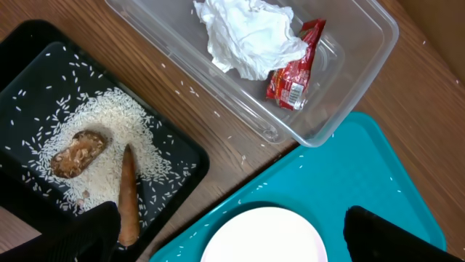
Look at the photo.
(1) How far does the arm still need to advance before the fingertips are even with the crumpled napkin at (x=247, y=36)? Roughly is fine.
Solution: About 252 millimetres
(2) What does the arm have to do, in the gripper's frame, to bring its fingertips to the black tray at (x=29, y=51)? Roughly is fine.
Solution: 251 millimetres to the left, 35 millimetres up, 230 millimetres forward
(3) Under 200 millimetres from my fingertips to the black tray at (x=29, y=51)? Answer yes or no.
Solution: No
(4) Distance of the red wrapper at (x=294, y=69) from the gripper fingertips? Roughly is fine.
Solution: About 278 millimetres
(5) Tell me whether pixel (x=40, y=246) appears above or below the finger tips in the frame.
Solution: Below
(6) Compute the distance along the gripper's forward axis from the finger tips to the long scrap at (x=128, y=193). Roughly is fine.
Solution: About 159 millimetres
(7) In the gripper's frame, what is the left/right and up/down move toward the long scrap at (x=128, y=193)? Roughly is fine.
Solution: 130 millimetres to the left, 126 millimetres down
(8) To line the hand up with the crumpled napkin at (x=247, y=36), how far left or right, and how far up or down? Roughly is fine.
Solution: 18 millimetres to the right, 49 millimetres up
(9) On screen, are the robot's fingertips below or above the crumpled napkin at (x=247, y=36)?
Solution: Below
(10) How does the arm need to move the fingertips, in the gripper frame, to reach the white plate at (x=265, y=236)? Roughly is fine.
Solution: 46 millimetres to the right, 213 millimetres down, 167 millimetres forward
